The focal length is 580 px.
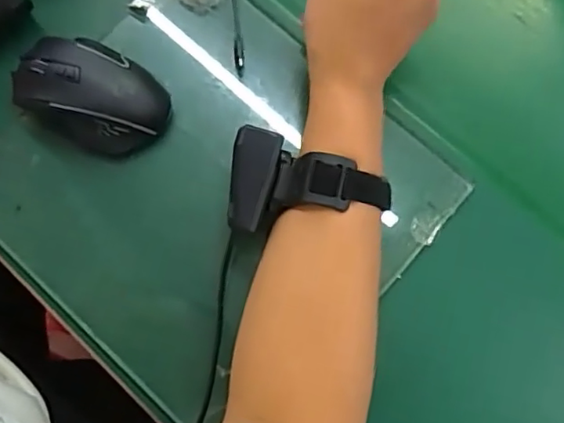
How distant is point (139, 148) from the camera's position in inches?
17.18

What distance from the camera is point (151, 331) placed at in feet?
1.363

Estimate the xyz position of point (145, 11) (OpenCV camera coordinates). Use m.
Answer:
(-0.111, -0.163, 0.466)

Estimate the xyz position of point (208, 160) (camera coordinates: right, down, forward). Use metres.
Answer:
(-0.056, -0.039, 0.439)

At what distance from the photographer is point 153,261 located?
42.4 centimetres

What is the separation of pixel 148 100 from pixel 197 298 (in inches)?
5.96

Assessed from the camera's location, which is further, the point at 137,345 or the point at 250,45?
the point at 250,45

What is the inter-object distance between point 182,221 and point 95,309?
0.090 meters

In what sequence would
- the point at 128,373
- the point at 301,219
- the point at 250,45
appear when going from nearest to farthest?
the point at 301,219, the point at 128,373, the point at 250,45

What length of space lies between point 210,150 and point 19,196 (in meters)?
0.148

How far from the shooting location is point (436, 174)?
44.3 centimetres

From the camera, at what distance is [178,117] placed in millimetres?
446

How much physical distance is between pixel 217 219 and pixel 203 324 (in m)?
0.077

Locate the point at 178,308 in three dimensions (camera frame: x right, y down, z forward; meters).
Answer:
(-0.075, 0.071, 0.418)

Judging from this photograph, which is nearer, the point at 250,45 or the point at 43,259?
the point at 43,259

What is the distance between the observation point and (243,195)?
1.259ft

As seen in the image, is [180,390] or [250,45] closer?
[180,390]

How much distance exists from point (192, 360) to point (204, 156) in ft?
0.498

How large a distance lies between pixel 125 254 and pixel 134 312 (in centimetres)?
4.4

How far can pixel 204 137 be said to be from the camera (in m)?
0.443

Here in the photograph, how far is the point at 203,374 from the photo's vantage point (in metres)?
0.407

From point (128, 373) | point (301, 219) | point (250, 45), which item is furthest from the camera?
point (250, 45)

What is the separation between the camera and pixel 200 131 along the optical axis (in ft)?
1.459
